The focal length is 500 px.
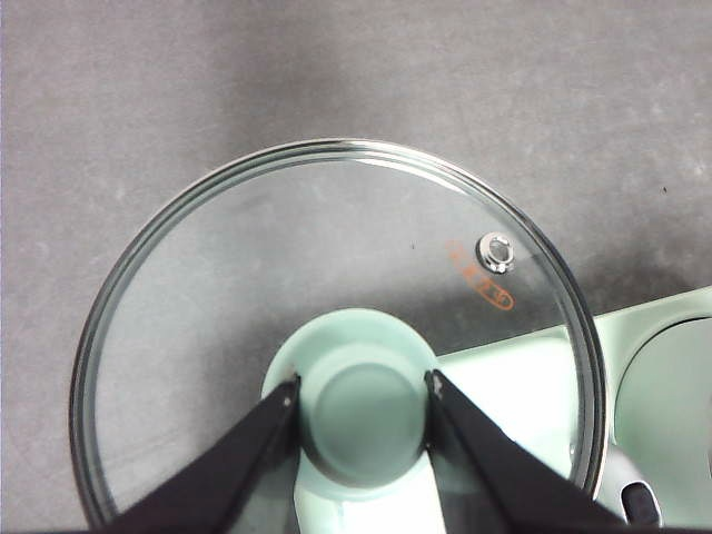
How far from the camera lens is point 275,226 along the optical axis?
1.264 ft

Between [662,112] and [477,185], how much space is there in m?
0.37

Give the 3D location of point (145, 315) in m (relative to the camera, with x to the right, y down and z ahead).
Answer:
(-0.157, 0.034, 0.363)

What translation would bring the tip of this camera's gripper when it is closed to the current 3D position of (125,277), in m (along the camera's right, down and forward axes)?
(-0.070, -0.027, 0.024)

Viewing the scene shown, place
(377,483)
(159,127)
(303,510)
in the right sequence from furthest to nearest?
(159,127) > (303,510) > (377,483)

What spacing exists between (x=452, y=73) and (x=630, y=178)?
0.570ft

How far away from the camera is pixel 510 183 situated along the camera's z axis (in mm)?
414

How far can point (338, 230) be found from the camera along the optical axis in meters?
0.39

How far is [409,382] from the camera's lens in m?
0.11

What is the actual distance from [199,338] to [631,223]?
355 millimetres

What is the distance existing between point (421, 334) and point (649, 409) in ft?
0.51

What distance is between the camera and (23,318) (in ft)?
1.16

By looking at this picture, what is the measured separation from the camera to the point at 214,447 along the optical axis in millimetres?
87

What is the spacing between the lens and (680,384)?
289 millimetres

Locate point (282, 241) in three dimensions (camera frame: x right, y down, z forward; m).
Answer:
(-0.063, -0.020, 0.384)

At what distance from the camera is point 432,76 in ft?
1.39

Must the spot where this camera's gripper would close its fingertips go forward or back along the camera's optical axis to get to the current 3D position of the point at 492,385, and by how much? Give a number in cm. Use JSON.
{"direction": "forward", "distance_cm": 17.1}

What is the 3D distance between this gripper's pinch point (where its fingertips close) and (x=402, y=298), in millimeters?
265

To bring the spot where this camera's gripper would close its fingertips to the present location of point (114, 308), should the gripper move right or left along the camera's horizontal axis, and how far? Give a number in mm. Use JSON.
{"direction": "left", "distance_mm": 73}

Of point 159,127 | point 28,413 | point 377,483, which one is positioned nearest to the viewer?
point 377,483

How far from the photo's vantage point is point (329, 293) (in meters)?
0.38

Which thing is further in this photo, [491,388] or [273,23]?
[273,23]

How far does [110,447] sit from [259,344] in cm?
11.8

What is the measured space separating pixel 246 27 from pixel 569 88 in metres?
0.28

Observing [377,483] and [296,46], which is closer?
[377,483]

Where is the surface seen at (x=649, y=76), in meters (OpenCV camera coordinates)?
(0.251, -0.169, 0.448)
